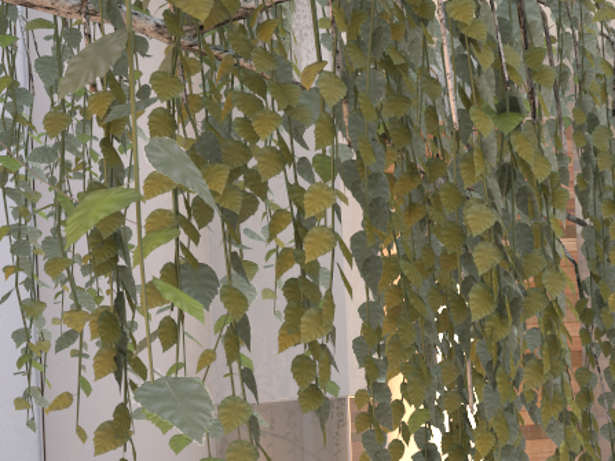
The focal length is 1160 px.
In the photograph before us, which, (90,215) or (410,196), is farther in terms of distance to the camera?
(410,196)

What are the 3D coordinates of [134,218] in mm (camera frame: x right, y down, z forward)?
(-416, -21, 3388)

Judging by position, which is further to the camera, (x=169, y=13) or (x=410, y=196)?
(x=410, y=196)

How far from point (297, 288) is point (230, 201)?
6cm

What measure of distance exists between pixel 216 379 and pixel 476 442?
228cm

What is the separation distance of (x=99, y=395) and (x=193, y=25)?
2.18 m

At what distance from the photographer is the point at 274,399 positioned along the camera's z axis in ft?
10.7

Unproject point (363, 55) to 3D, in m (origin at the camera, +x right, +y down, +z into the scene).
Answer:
(0.03, -0.12, 0.85)

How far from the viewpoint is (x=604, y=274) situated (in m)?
1.17

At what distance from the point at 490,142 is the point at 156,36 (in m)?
0.59

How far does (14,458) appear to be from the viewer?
10.5 ft

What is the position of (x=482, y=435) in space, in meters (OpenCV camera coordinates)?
(0.14, 0.18, 1.05)

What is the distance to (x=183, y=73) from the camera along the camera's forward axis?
800 mm

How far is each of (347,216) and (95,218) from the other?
2802mm

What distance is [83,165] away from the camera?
1.80m

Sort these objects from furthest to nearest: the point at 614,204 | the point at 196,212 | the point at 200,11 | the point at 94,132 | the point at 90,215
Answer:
the point at 94,132 > the point at 614,204 > the point at 196,212 > the point at 200,11 > the point at 90,215

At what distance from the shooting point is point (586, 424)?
1200 mm

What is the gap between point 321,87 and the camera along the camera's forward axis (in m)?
0.75

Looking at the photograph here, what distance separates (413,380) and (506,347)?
0.07 metres

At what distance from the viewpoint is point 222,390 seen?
3.28 m

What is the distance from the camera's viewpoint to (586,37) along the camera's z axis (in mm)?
1182

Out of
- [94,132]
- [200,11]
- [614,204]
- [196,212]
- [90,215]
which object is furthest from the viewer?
[94,132]
